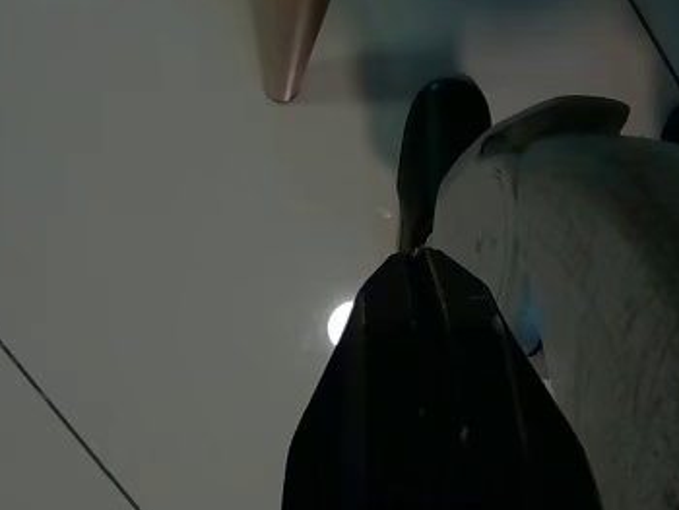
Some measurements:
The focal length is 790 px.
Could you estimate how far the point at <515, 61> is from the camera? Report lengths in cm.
59.0 cm
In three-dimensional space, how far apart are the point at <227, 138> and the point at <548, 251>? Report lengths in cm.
44.6 cm
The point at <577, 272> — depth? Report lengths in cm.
17.5 cm
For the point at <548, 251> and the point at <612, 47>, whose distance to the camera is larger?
the point at <612, 47>
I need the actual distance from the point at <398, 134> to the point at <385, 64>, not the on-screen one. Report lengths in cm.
5.5 cm
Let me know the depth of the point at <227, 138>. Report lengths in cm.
60.8 cm
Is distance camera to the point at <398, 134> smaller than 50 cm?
no
